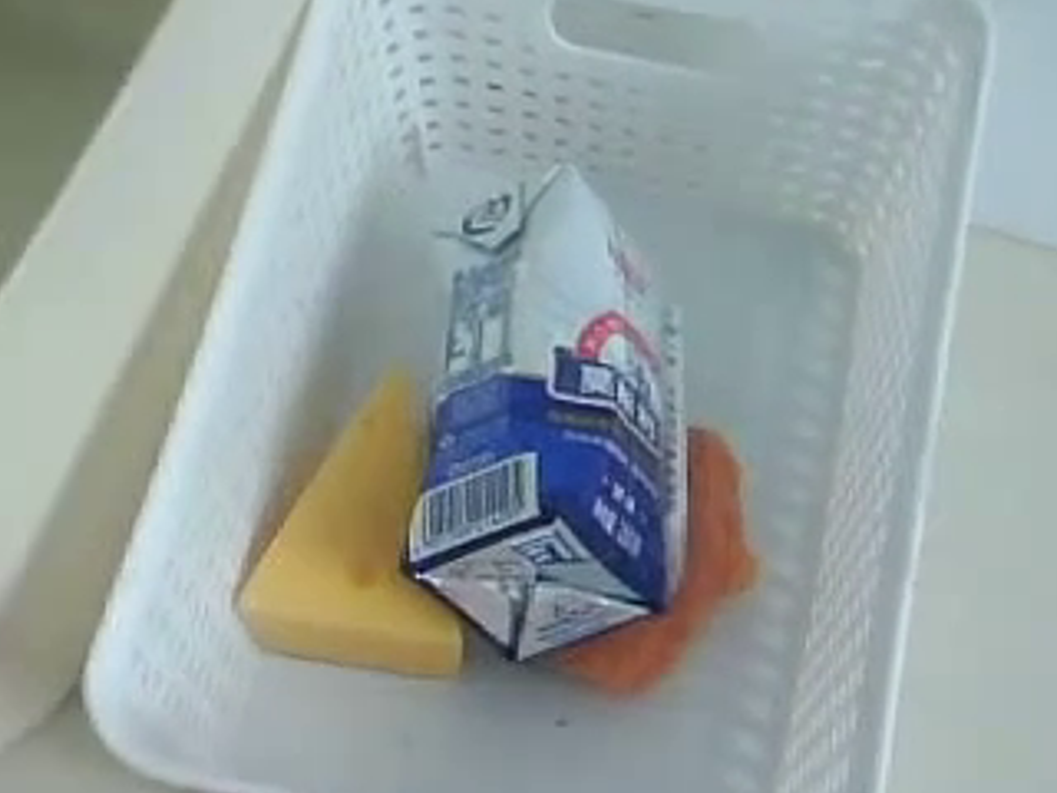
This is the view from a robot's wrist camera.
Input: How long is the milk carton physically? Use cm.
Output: 11.3 cm.
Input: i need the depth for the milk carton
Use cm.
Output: 34.3 cm.
